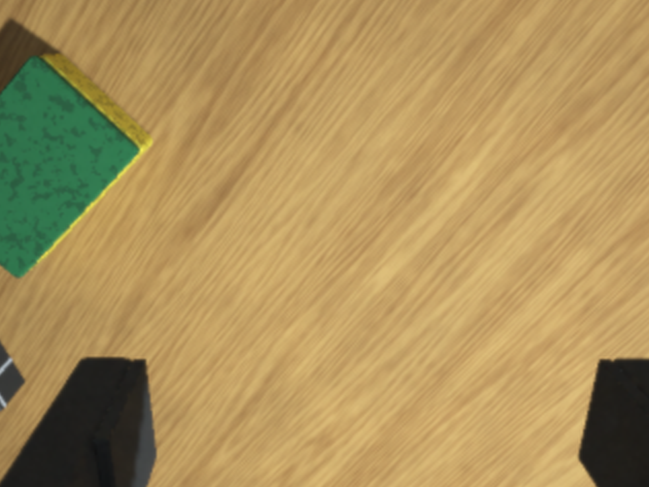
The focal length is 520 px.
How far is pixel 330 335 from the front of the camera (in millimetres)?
291

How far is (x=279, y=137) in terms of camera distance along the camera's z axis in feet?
0.811

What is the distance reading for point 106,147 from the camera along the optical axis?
21.9cm

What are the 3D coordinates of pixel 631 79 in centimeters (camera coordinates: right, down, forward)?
(14.2, -7.7, 24.3)

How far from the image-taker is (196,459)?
1.054 feet

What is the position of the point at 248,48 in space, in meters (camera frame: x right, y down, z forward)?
(-0.036, -0.090, 0.230)

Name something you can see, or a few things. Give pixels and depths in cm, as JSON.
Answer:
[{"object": "sponge", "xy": [33, 164], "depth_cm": 22.0}]

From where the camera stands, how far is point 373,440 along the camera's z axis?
0.320m

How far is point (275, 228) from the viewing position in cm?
26.5

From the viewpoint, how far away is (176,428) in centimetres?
31.2

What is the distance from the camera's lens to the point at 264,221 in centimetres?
26.4
